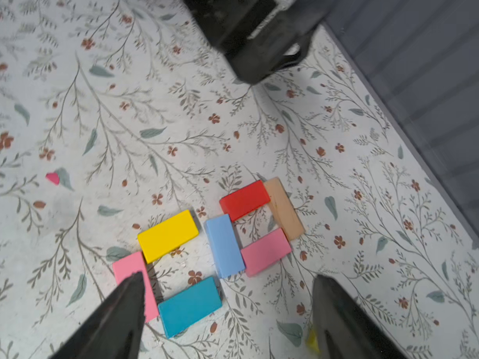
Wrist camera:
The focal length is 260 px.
Query: Supposing the image were spun a quarter turn twice, would the pink block at (263,254) lie to the right or left of the yellow block at (167,236)?
[A] right
[B] left
Result: [B] left
Query: Which edge of the photo, right or left, is the yellow block at (167,236) farther from?
[A] left
[B] right
Result: [B] right
Query: From the wrist camera's view, on which side of the gripper, right or left, could another object sit while sharing the light blue block at (193,304)'s side?
[A] left
[B] right
Result: [A] left
